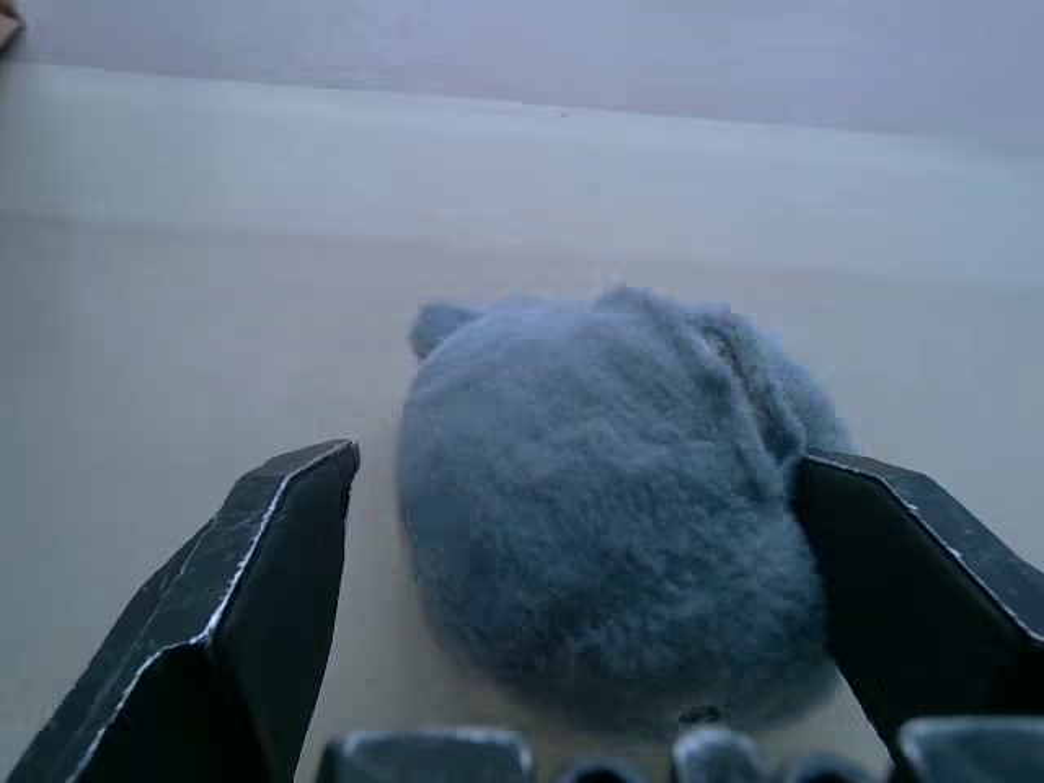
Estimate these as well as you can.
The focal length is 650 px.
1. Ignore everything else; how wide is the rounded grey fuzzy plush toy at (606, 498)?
2.3 in.
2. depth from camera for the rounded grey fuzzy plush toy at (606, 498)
3.2 in.
